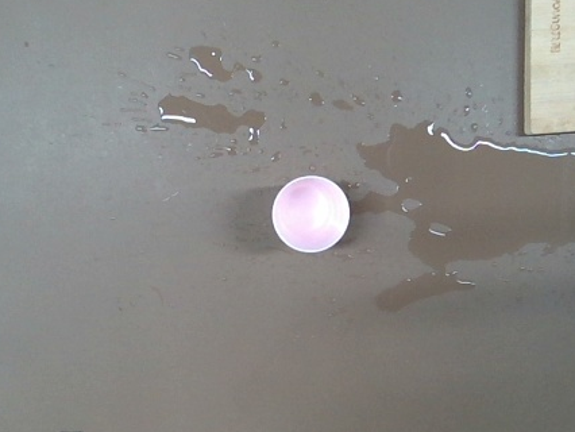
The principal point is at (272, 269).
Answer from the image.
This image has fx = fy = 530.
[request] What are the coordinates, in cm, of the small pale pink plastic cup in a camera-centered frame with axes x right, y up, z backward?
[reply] [4.2, 6.4, -55.8]
